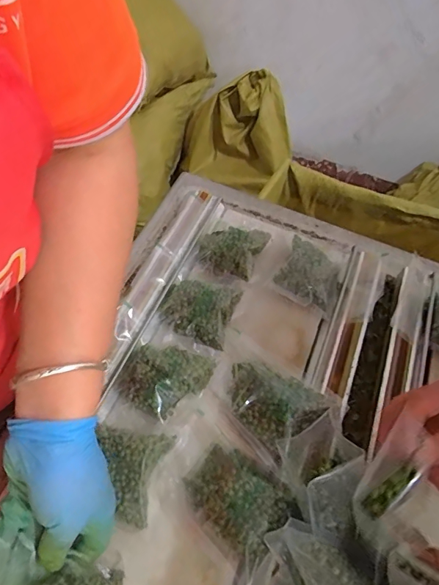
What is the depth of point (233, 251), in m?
0.494
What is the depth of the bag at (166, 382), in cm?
41.0
